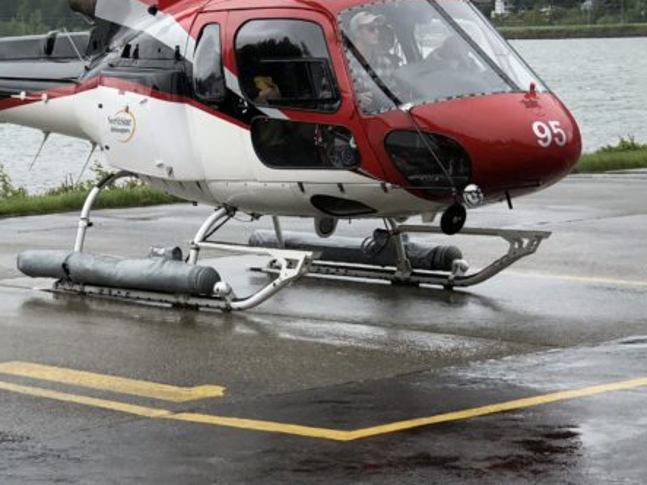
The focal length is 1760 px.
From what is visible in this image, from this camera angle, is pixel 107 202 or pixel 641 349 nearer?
pixel 641 349

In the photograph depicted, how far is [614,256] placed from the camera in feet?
53.4

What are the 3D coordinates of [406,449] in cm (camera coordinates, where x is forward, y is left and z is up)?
(873, -41, -101)

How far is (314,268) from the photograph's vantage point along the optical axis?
1534 cm

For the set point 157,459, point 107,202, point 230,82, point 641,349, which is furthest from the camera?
point 107,202

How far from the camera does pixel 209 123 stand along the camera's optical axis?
13882 mm

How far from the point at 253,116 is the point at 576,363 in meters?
3.72

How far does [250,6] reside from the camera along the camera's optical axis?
13.6m

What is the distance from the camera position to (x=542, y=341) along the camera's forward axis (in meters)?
11.9

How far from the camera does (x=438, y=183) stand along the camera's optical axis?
1277 centimetres

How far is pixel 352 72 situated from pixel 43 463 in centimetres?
521

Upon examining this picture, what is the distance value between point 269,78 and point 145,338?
2.34m

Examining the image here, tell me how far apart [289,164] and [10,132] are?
194ft

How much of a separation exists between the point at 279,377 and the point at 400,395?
0.96 meters

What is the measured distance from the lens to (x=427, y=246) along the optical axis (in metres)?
15.3

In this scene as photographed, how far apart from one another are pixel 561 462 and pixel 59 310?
625 cm

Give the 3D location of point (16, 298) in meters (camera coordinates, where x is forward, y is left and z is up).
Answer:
(14.39, 2.52, -0.46)

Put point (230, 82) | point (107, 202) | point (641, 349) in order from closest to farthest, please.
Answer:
1. point (641, 349)
2. point (230, 82)
3. point (107, 202)

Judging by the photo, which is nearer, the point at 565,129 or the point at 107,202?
the point at 565,129

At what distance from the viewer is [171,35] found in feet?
46.8

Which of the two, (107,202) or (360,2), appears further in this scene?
(107,202)

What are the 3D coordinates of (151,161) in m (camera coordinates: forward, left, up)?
(14.52, 1.43, 0.67)

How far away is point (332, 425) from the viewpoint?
932 centimetres
